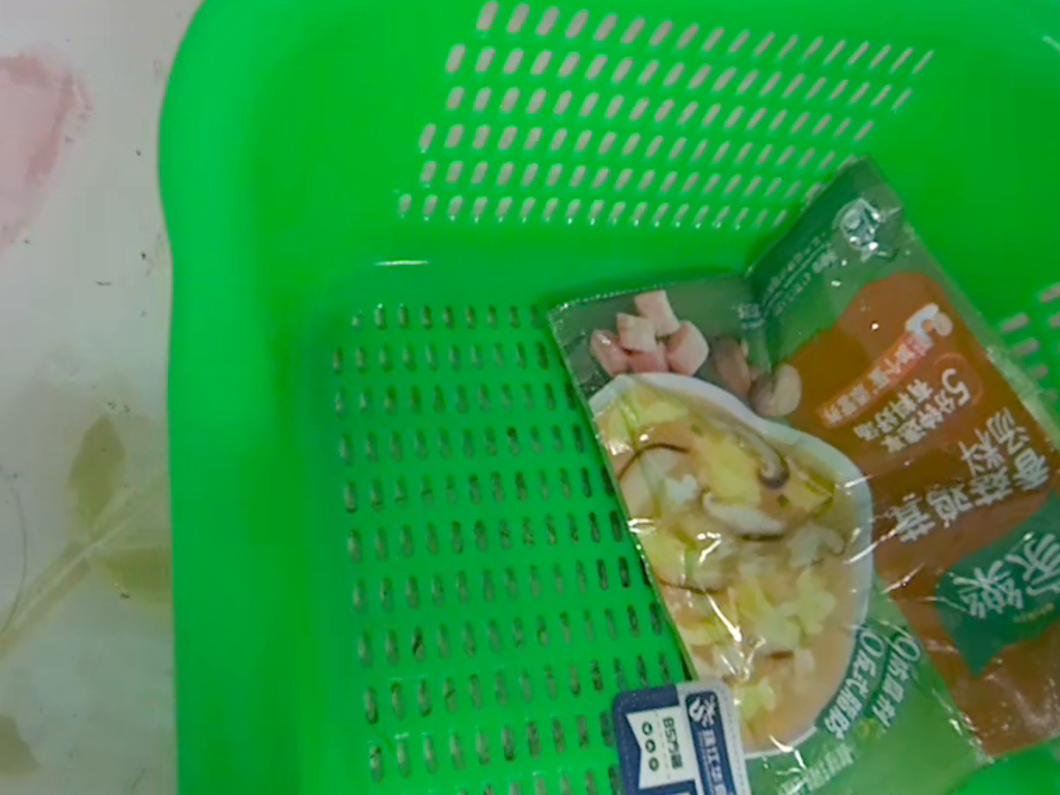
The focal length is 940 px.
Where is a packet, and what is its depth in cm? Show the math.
Location: (912, 589)
Endpoints: (670, 615), (1046, 413)
Span in pixels = √((1046 - 670)² + (615 - 413)²) = 427 px
True span ≈ 11.4 cm
Depth = focal length × true span / span in pixels = 940 × 11.4 / 427 = 25.1 cm
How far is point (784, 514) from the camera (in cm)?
25.1
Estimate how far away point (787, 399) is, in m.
0.274
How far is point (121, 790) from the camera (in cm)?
20.6
